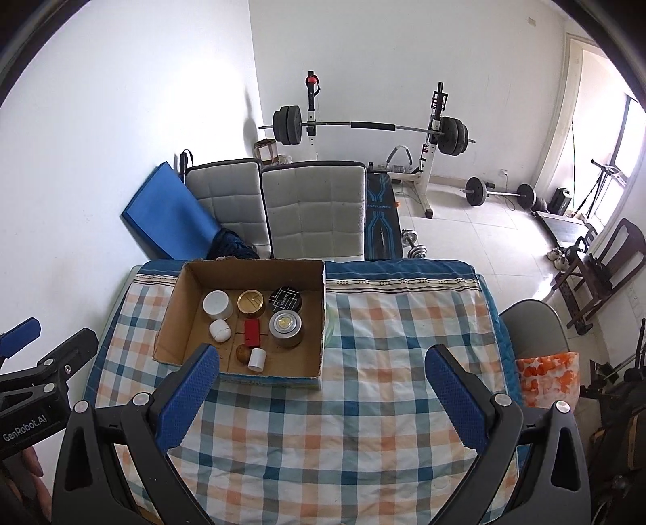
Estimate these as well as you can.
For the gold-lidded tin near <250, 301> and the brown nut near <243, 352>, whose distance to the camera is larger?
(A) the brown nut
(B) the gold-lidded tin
(B) the gold-lidded tin
